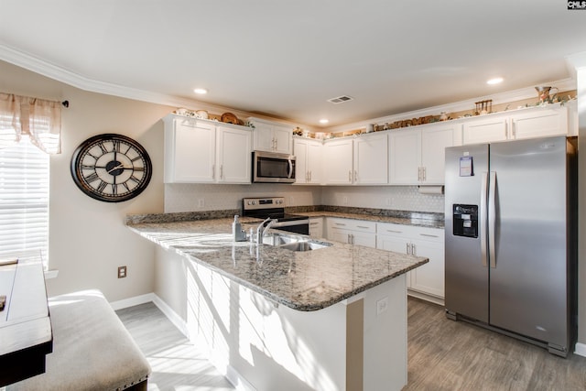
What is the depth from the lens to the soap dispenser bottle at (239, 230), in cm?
224.6
